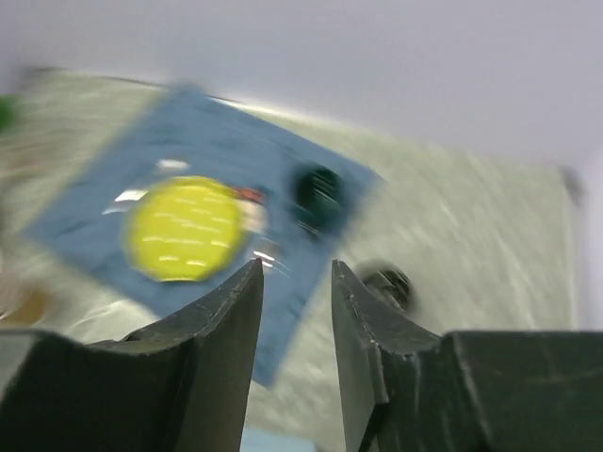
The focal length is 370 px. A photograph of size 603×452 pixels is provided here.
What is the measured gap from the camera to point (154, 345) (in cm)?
6.7

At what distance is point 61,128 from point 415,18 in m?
0.69

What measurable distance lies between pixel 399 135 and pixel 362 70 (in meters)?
0.16

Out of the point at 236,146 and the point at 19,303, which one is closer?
the point at 19,303

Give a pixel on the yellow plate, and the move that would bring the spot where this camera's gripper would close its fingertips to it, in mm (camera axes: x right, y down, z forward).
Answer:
(184, 226), offset (-207, -14, 482)

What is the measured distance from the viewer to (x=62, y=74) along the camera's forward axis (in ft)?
2.60

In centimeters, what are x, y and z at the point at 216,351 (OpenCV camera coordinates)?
(-2.1, 2.8, 8.2)

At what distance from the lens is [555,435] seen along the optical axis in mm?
29

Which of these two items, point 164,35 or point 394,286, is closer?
point 394,286

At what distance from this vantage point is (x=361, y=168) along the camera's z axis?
2.263 feet

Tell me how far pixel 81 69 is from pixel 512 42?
0.83 meters

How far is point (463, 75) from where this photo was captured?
579 mm

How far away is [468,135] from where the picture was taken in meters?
0.69

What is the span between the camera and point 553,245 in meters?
0.63

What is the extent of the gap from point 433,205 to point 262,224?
0.31 metres

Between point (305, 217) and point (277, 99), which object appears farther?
point (277, 99)

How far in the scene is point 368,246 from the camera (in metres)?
0.63

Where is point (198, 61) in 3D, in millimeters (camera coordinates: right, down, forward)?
(-207, -305, 692)
